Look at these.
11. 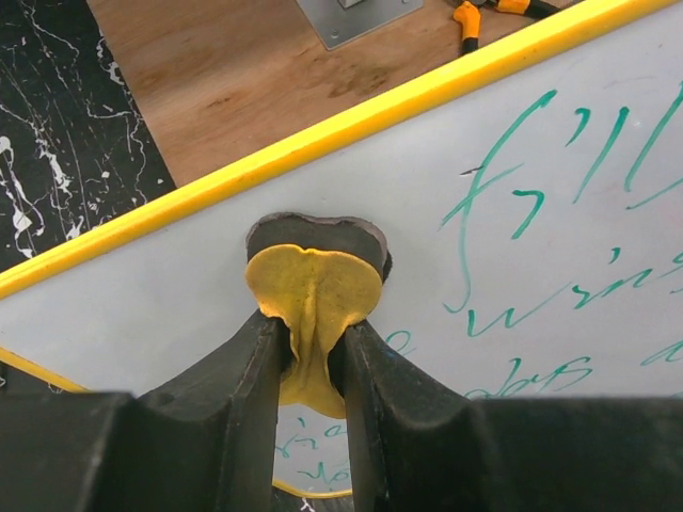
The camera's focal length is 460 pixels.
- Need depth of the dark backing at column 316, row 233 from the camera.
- About 12.0 cm.
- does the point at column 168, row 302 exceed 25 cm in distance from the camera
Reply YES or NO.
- NO.
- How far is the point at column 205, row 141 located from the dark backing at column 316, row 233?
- About 30.2 cm.
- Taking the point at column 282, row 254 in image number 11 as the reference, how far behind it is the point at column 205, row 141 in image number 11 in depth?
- About 26.8 cm.
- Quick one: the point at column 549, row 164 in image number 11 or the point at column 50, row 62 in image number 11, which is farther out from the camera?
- The point at column 50, row 62 in image number 11.
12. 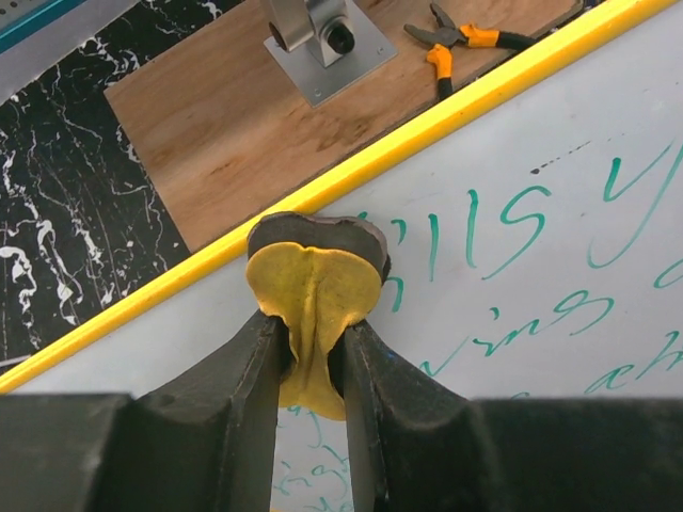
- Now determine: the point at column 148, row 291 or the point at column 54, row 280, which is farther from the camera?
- The point at column 54, row 280.
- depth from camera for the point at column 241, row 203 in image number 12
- About 42.9 cm.
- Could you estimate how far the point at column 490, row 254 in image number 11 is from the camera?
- About 14.3 cm.
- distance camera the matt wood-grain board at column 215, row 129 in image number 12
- About 45.3 cm.
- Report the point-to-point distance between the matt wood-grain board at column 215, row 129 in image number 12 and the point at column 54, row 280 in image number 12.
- About 21.9 cm.
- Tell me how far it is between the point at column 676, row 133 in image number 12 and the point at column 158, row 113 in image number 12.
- About 46.1 cm.
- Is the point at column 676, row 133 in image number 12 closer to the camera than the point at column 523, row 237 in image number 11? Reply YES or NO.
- YES.
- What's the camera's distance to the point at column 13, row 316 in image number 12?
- About 43.5 cm.
